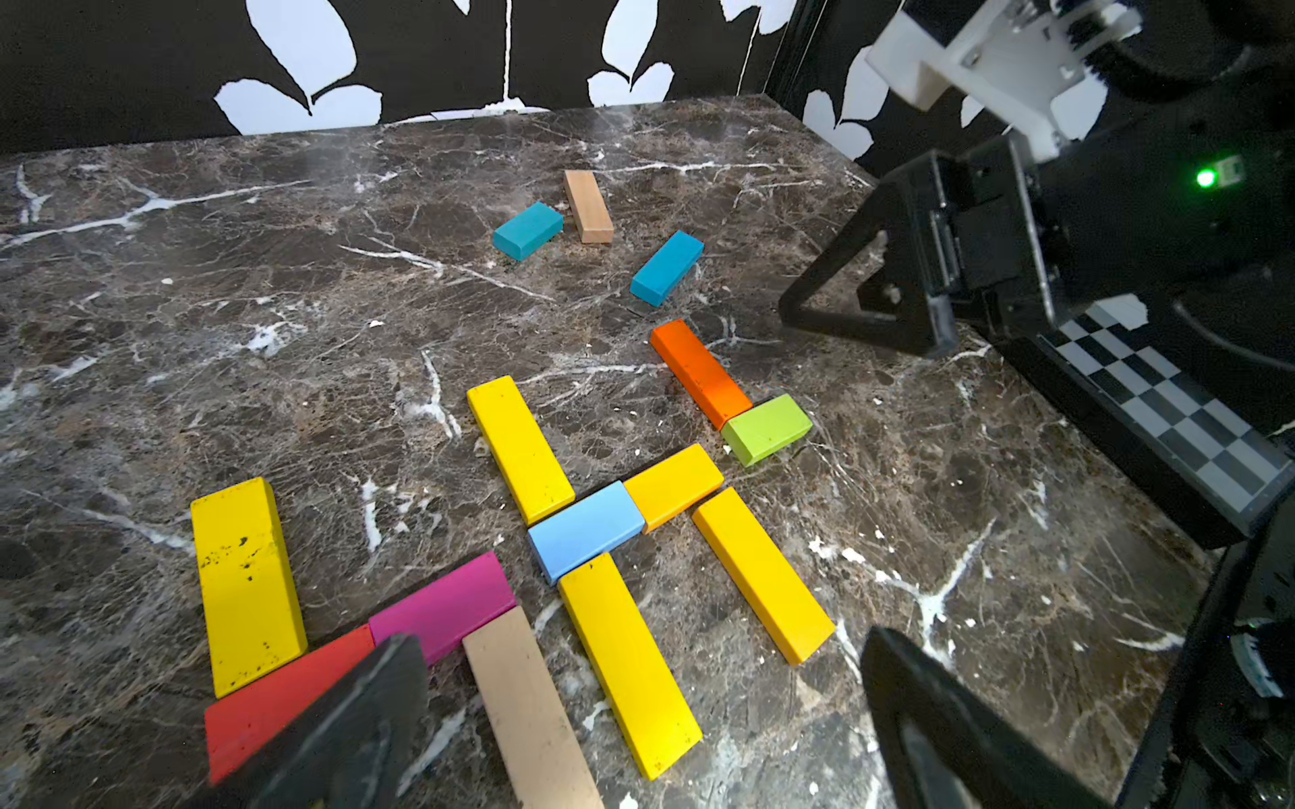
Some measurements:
The pink bar near (469, 596) is at a depth of 22.0 cm.
To fit around the light blue bar near (591, 526), the fingers should spread 3.0 cm.
The actual length of the light blue bar near (591, 526) is close to 6.0 cm.
